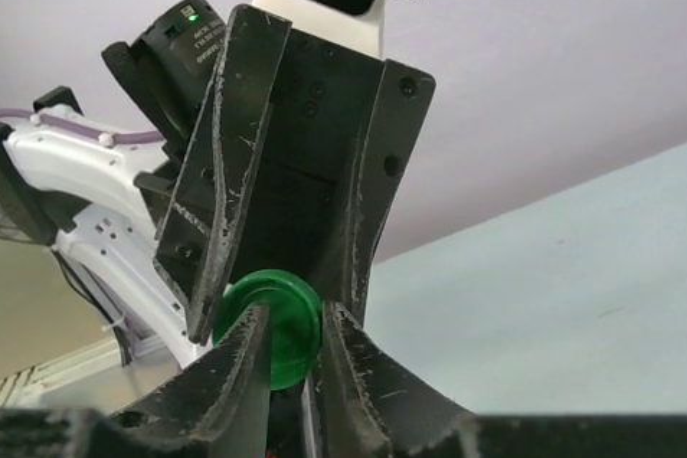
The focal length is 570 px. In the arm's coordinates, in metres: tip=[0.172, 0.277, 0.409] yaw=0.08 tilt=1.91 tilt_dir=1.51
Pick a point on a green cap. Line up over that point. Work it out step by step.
Green cap: pixel (295, 304)
Spot straight below the gripper: (295, 313)
Error right in the image ≈ 0.002 m
Error up in the image ≈ -0.002 m
Image right, in the arm's axes = (cos(yaw), sin(yaw)) = (cos(0.08), sin(0.08)) = (0.997, 0.080)
Image up, in the arm's axes = (-sin(yaw), cos(yaw)) = (-0.080, 0.997)
Move = error right · image right + error up · image up = 0.002 · (0.997, 0.080) + (-0.002) · (-0.080, 0.997) = (0.002, -0.002) m
Goal = tip + move = (0.172, 0.277) + (0.002, -0.002) = (0.174, 0.275) m
Distance to move = √(0.002² + (-0.002)²) = 0.003 m
Lined up before moving (within 0.02 m)? 0.003 < 0.02, so yes
